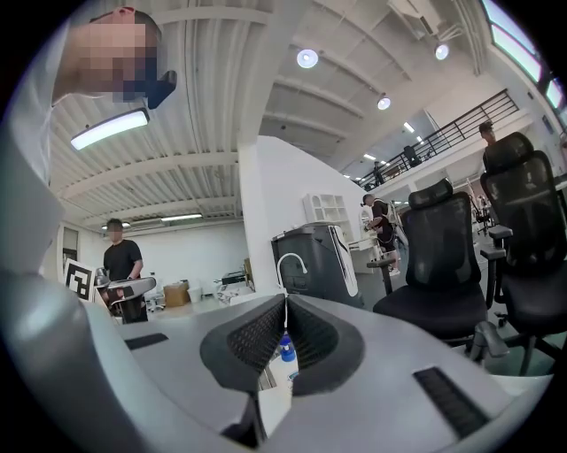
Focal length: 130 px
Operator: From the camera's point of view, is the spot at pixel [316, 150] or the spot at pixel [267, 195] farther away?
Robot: spot at pixel [316, 150]
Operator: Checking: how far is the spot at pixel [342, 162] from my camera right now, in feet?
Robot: 20.5
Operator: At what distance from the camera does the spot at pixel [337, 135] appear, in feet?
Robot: 18.9
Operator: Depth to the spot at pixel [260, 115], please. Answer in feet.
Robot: 4.1
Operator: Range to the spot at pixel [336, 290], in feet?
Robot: 3.7
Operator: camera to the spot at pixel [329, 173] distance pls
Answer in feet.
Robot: 11.2
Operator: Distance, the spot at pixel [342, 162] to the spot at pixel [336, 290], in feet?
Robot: 22.7
